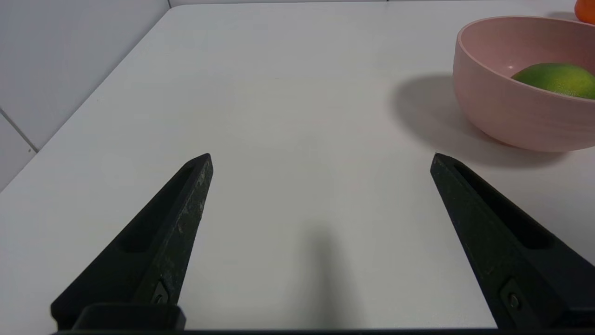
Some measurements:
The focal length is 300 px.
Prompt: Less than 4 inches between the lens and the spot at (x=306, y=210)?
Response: no

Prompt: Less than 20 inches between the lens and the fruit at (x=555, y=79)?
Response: yes

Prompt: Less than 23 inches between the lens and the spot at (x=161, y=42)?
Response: yes

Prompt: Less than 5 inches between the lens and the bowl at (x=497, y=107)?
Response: no

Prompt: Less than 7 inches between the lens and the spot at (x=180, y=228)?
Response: yes

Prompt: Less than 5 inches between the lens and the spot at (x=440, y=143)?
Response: no

